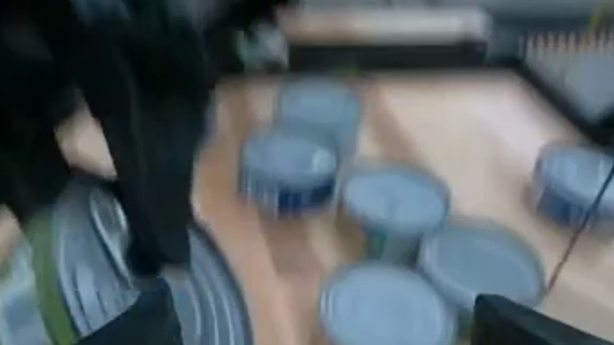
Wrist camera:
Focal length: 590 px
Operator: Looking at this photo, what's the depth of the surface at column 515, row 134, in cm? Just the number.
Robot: 62.1
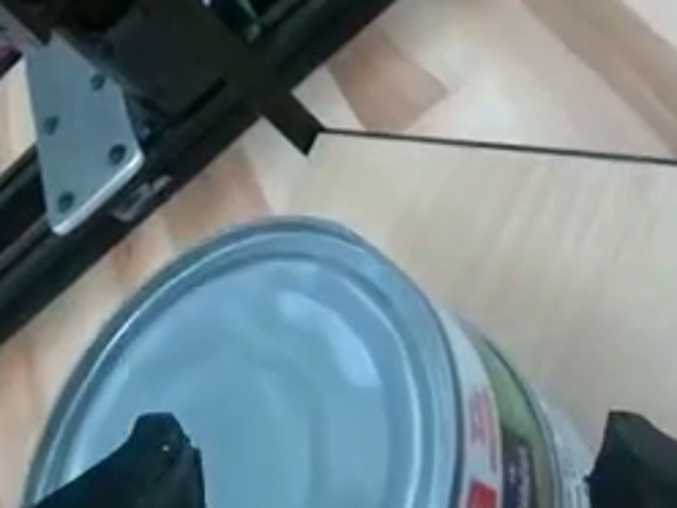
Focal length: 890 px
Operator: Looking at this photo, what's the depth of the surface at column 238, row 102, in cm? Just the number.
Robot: 34.4
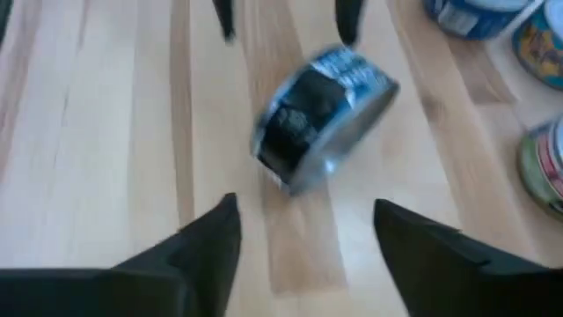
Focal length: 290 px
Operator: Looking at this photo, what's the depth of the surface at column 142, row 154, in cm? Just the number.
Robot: 19.5
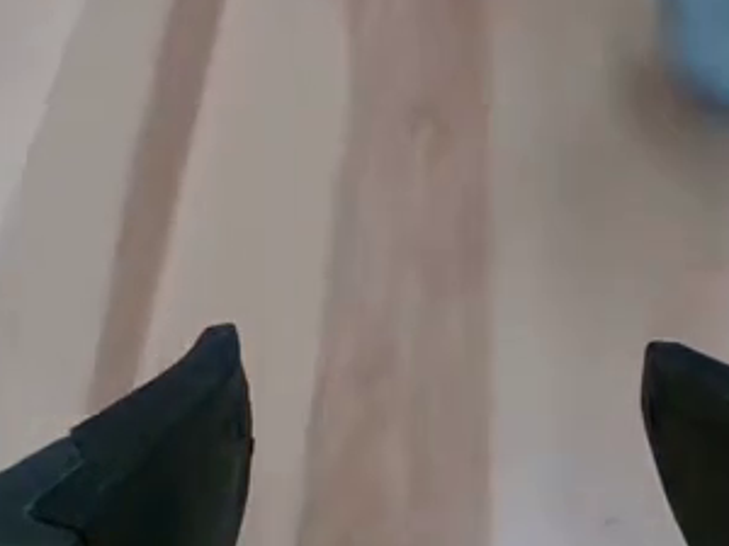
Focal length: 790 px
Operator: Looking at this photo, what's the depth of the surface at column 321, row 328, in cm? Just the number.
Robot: 21.0
